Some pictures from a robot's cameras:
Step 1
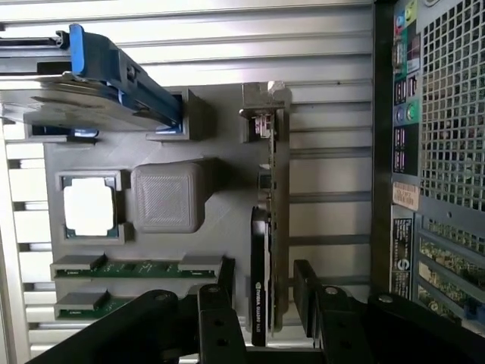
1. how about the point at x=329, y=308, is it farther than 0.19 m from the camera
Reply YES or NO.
NO
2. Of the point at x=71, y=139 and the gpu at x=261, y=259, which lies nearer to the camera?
the gpu at x=261, y=259
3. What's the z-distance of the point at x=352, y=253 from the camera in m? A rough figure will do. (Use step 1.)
~0.27 m
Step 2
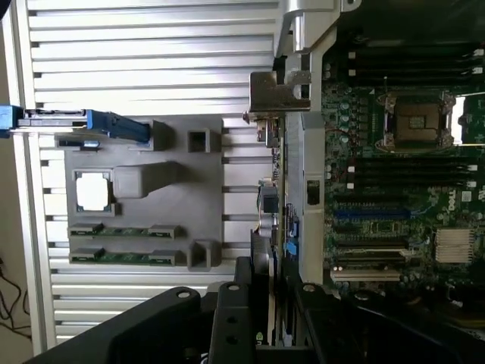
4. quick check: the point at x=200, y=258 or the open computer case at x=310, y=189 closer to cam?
the open computer case at x=310, y=189
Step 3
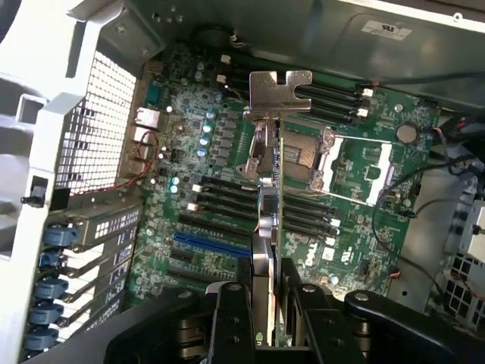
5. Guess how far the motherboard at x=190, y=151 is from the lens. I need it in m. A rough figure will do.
~0.32 m
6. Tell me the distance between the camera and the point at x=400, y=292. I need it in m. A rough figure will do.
~0.33 m
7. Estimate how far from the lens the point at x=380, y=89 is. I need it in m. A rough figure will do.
~0.31 m
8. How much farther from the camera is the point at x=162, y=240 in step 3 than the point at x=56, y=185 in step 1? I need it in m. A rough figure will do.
0.08 m
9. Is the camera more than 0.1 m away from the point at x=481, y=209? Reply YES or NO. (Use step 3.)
YES
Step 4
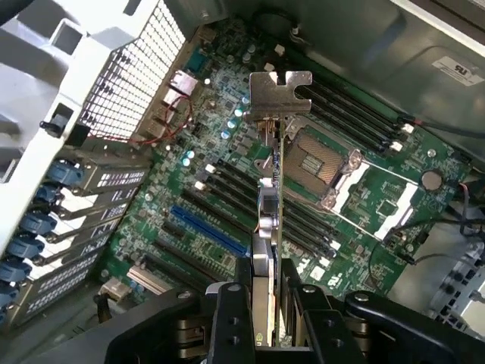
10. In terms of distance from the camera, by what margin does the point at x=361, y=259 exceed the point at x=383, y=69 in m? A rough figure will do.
~0.06 m
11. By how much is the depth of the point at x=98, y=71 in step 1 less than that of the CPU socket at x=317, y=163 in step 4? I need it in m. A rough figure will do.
0.20 m
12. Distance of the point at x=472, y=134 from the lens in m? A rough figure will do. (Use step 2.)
~0.37 m
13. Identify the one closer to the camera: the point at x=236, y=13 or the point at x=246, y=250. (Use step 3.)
the point at x=236, y=13
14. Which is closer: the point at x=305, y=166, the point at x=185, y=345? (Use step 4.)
the point at x=185, y=345
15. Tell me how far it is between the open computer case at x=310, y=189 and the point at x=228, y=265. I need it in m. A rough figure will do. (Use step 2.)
~0.23 m
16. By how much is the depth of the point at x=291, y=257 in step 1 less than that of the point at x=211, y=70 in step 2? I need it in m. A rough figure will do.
0.12 m
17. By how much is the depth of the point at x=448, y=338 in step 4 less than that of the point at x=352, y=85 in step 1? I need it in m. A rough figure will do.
0.18 m
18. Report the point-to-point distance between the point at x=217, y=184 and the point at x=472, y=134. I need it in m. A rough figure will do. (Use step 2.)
~0.33 m
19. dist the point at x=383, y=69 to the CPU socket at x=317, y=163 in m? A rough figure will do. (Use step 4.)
~0.10 m
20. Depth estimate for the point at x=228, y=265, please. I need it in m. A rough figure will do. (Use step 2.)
~0.42 m
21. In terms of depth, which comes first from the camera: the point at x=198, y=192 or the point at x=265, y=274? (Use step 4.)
the point at x=265, y=274
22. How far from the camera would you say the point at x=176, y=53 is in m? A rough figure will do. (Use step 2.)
~0.40 m
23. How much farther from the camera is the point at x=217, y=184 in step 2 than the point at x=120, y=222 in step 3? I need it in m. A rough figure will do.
0.13 m
